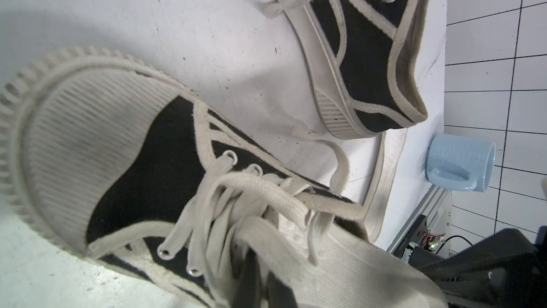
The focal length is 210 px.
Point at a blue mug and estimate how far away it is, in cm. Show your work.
Position in the image: (461, 158)
Edge pixels: (455, 190), (463, 137)
Apparent size = sqrt((463 - 455)^2 + (190 - 137)^2) = 54 px
True size ≈ 9.8 cm
Depth = focal length * true size / apparent size = 210 * 9.8 / 54 = 38.1 cm
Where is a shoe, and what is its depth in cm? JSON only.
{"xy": [354, 8], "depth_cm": 13.5}
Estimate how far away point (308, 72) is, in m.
0.200
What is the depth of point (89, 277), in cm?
11.9
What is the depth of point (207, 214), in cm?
8.2
